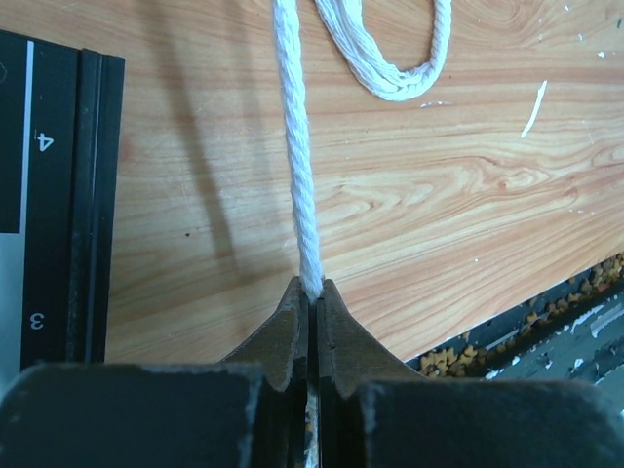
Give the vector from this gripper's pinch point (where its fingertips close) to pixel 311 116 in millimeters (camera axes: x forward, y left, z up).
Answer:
(2, 1, 61)

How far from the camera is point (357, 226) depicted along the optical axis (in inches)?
6.73

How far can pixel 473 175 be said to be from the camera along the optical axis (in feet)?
0.67

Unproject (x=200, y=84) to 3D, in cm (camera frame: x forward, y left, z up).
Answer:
(12.9, 3.4, 4.6)

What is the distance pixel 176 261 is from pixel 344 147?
0.07 meters

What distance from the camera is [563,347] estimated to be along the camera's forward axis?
28.8cm

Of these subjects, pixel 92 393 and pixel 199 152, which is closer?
pixel 92 393

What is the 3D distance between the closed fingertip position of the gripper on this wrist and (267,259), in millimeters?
19

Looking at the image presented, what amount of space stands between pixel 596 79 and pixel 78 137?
0.923ft

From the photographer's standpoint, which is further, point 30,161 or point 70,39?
point 70,39

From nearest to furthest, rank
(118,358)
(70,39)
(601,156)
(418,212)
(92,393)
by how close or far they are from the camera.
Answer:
1. (92,393)
2. (70,39)
3. (118,358)
4. (418,212)
5. (601,156)

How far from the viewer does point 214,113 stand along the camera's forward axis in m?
0.13

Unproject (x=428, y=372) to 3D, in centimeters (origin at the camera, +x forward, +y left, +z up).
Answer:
(24.0, -6.7, -8.0)

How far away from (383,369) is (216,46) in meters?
0.11

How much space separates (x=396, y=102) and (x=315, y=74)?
0.129 feet

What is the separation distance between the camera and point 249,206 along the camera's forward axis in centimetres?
14.4

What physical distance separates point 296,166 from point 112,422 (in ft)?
0.31

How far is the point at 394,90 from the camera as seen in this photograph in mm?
166

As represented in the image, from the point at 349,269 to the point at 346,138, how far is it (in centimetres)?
5.2

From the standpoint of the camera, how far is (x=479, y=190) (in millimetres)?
208

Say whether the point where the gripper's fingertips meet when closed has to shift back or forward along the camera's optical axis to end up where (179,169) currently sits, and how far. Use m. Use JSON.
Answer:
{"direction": "back", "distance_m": 0.019}

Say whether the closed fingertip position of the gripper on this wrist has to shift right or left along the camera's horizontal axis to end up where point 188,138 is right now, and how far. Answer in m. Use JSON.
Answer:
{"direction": "left", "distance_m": 0.038}

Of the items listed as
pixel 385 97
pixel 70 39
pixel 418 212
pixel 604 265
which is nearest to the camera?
pixel 70 39

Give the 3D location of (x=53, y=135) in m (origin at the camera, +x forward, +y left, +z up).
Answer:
(0.080, 0.049, 0.019)

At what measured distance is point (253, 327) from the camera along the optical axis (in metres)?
0.15

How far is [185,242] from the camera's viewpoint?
13.5 cm
